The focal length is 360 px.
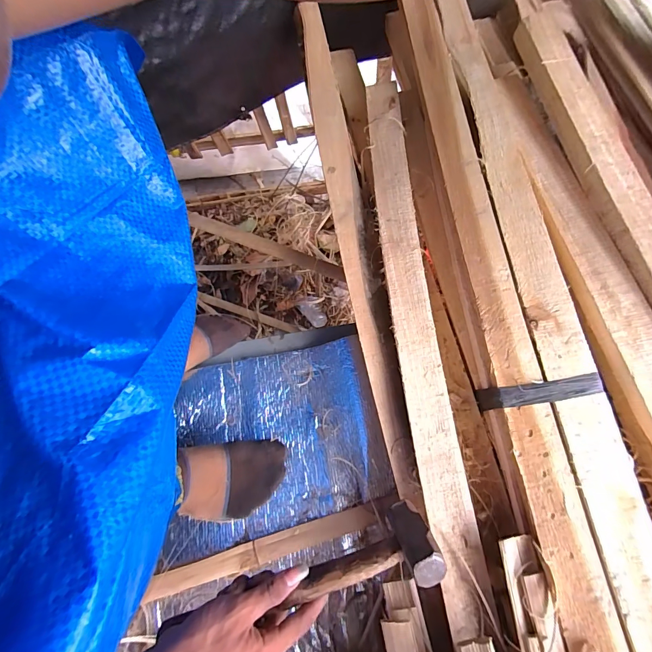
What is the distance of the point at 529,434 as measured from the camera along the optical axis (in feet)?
1.223

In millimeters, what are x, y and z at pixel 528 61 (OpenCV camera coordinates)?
(280, -365, 470)

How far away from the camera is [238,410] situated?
560mm

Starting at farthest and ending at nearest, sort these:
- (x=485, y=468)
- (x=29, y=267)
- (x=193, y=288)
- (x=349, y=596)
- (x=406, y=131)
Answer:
(x=406, y=131), (x=349, y=596), (x=485, y=468), (x=193, y=288), (x=29, y=267)

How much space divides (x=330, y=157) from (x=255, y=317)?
60.6 cm

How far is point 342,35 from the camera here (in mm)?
656

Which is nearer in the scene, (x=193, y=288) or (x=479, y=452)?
(x=193, y=288)

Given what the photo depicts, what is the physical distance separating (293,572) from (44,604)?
0.815 feet

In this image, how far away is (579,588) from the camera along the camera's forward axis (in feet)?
1.091

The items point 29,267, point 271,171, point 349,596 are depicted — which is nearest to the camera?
point 29,267

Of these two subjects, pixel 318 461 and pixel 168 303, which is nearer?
pixel 168 303

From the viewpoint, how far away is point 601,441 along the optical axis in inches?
13.86

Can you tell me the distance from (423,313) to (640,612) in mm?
334

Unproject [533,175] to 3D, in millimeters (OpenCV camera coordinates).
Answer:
(266, -192, 441)

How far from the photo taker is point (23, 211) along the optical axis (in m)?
0.239

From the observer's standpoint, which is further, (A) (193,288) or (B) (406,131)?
(B) (406,131)

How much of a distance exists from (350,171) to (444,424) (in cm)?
37.0

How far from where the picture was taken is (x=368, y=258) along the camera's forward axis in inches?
19.80

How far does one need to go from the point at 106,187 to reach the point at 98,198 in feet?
0.039

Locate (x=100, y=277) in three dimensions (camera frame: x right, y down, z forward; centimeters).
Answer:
(-15.4, -3.5, 25.8)

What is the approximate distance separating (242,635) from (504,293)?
0.415 meters

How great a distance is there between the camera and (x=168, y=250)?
0.305m

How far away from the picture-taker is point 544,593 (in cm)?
33.5
